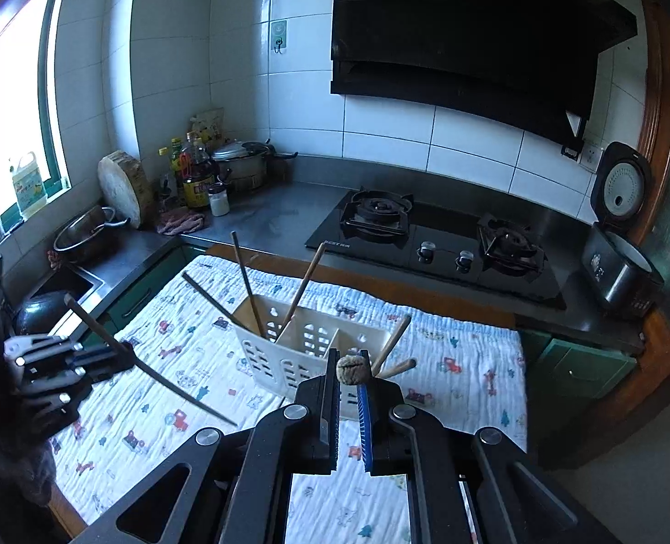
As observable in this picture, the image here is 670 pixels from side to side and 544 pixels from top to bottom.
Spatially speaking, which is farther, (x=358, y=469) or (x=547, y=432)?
(x=547, y=432)

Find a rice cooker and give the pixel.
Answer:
[619,269]

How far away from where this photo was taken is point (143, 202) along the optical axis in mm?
757

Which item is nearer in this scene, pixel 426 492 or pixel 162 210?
pixel 426 492

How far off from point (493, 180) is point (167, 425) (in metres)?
1.162

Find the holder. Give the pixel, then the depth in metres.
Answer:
(276,352), 0.313 metres

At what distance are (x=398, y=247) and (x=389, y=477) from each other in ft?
1.930

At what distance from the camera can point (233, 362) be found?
17.36 inches

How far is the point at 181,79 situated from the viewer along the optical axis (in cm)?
84.7

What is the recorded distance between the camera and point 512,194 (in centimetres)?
87.7

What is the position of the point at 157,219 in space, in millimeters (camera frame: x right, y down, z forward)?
(-631, -194, 847)

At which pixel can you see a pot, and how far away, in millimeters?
(240, 164), 973 millimeters

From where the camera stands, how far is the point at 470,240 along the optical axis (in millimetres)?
817

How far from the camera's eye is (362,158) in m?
1.030

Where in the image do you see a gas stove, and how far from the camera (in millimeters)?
[436, 247], 773 millimeters

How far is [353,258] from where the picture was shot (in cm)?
71.9

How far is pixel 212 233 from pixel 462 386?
78.3 cm

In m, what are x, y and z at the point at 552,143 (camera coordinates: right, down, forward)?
(0.763, -0.474, 0.704)

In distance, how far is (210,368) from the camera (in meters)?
0.426

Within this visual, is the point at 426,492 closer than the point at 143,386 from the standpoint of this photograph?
Yes

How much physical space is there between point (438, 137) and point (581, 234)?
0.698 metres
